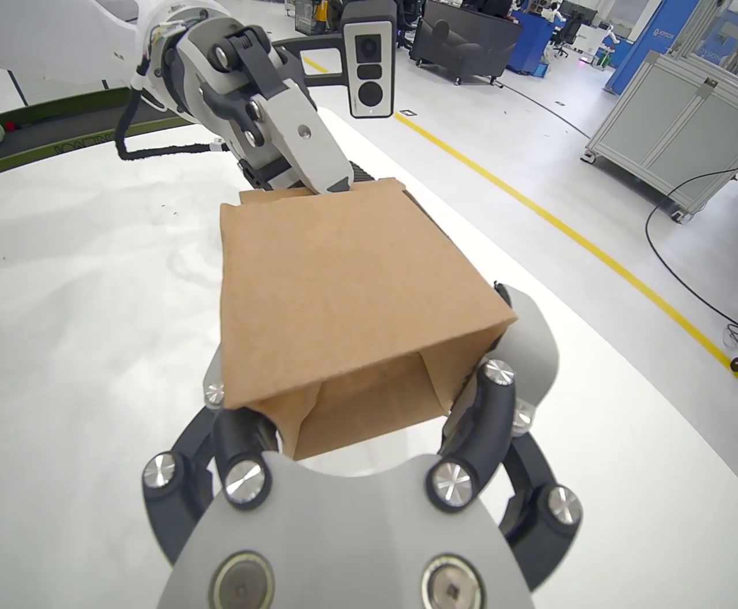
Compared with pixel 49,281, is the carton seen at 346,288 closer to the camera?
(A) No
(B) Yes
B
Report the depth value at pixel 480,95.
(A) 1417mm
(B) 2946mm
B
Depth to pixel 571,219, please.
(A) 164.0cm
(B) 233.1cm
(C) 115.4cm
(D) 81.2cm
A
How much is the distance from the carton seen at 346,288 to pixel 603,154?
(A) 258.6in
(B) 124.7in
B
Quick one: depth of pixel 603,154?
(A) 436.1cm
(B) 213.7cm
B
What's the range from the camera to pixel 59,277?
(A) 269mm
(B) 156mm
A
